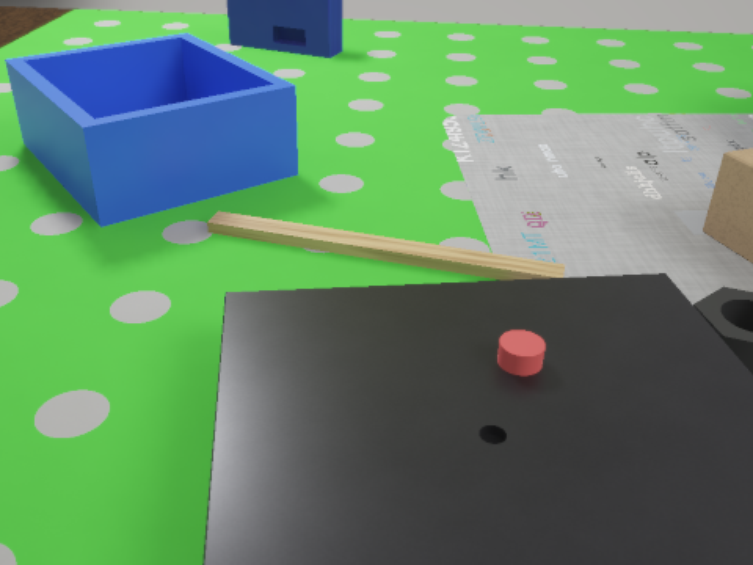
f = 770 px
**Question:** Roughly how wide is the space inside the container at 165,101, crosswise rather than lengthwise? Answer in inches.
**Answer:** 3

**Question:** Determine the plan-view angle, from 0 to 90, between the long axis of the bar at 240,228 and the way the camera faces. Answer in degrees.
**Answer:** 75

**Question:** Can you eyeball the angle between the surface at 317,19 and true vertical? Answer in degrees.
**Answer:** 0

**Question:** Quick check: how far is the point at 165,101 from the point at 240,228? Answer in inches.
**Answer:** 6

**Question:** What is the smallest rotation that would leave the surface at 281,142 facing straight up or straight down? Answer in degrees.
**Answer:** 90

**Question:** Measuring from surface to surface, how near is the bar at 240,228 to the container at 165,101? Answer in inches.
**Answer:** 1

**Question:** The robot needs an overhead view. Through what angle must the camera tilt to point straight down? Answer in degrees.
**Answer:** 59

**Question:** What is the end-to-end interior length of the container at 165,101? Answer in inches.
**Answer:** 4

